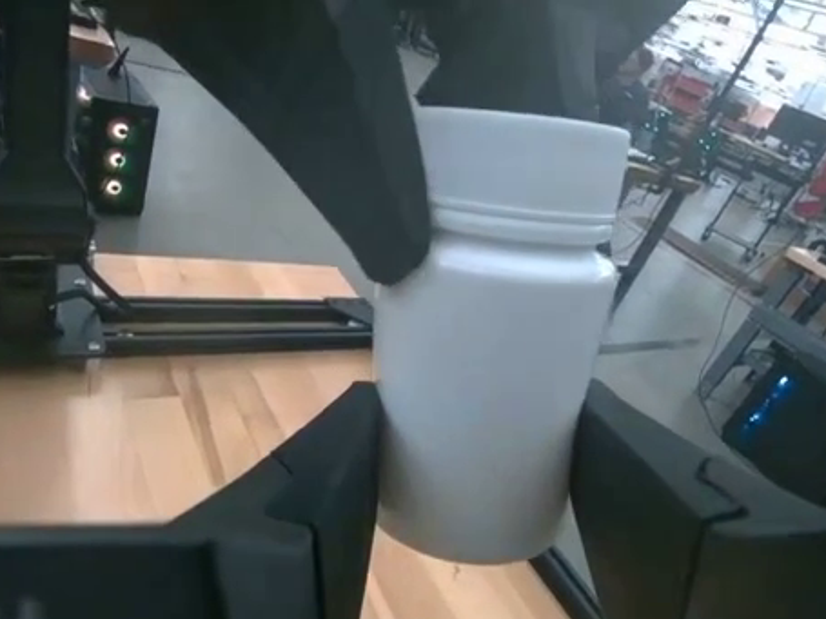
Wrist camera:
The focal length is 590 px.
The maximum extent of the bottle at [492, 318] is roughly 7 centimeters.
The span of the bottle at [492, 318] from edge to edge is 4 centimeters.
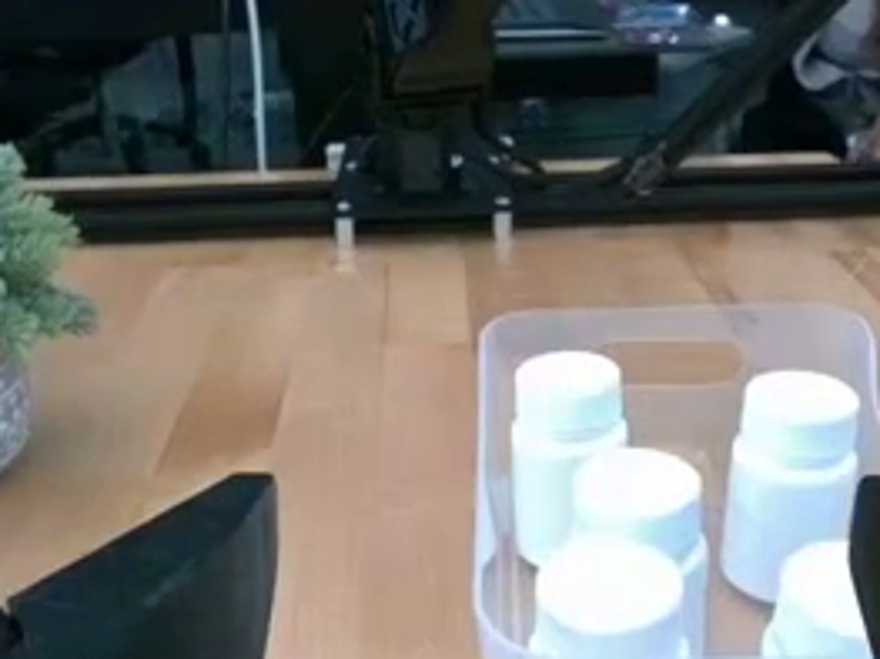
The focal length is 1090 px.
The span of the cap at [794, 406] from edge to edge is 4 centimeters.
